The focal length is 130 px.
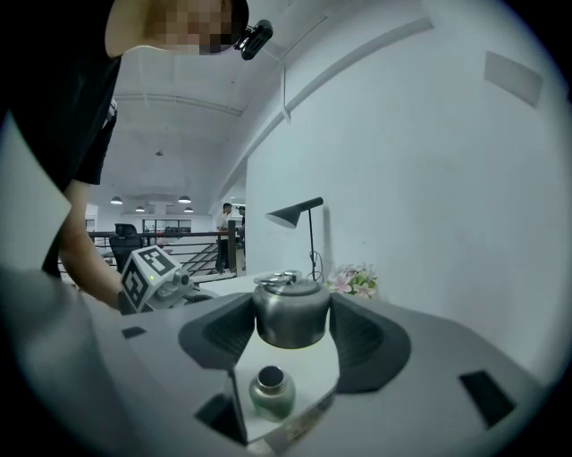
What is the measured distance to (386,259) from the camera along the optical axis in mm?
468

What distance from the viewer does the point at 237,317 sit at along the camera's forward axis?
0.261 ft

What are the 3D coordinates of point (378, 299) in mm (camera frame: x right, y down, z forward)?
(378, 312, 477)

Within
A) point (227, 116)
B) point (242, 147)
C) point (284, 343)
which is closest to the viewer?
point (284, 343)

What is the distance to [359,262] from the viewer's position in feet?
1.854

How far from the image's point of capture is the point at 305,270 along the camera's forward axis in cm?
85.6

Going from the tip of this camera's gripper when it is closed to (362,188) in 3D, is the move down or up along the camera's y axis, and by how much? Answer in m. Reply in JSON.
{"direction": "up", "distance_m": 0.225}

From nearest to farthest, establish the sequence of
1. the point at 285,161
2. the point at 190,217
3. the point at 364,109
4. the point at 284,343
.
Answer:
the point at 284,343, the point at 364,109, the point at 285,161, the point at 190,217

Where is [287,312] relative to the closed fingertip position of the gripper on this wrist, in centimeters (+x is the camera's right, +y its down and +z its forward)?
(0.5, 0.5, -2.5)

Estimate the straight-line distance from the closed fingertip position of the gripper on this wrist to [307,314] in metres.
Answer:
0.031

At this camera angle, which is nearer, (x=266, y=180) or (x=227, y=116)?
(x=266, y=180)

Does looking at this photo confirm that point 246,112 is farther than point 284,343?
Yes

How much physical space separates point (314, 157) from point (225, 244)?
2.941m

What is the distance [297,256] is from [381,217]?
59.1cm

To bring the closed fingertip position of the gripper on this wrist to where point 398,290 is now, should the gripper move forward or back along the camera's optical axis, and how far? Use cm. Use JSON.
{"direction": "forward", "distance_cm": 30.9}

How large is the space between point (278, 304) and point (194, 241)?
10.946ft

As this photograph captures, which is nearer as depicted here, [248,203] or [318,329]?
[318,329]

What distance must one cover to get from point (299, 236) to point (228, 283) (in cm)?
54.5

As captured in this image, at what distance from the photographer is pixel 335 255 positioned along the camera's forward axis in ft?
2.211

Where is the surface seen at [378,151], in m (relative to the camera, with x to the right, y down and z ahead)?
(0.385, -0.330, 0.482)

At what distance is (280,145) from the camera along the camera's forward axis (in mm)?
1136

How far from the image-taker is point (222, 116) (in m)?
2.252

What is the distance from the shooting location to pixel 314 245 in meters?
0.798

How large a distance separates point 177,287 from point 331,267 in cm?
67.3

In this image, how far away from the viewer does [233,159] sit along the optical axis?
2.405m

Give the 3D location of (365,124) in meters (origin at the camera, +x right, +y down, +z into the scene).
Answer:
(0.364, -0.499, 0.514)

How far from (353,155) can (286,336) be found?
2.399 ft
